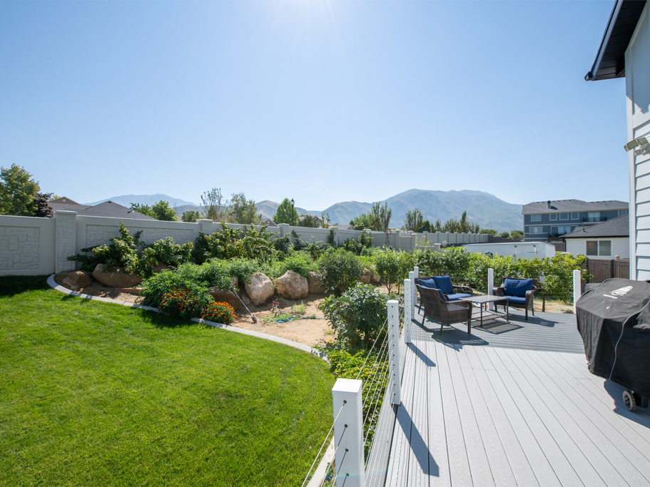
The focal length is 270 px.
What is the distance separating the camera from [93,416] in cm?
322

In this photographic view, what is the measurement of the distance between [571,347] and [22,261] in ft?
41.7

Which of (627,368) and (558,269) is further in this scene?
(558,269)

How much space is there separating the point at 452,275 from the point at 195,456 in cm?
1013

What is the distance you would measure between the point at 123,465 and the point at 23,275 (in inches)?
307

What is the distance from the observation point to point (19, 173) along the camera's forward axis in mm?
19447

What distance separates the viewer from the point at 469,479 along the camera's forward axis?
6.55 ft

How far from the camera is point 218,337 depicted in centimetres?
563

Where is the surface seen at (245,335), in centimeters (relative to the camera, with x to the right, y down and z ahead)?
(-172, 200, 596)

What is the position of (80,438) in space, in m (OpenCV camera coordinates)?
(-2.57, 2.05, 2.92)

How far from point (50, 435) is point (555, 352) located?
679 centimetres

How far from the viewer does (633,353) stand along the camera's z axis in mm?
2554

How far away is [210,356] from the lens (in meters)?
4.79

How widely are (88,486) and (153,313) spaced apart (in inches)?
174

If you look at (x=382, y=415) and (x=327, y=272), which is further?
(x=327, y=272)

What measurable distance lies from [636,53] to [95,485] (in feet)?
28.0

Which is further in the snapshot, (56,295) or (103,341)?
(56,295)

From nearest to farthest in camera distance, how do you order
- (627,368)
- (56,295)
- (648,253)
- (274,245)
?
1. (627,368)
2. (648,253)
3. (56,295)
4. (274,245)

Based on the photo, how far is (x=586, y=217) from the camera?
144 ft

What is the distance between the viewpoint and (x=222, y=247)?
35.8 feet

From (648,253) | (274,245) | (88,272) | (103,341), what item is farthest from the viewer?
(274,245)

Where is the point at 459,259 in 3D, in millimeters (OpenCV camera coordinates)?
(5357, 654, 10735)

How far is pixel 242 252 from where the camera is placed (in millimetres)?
11410
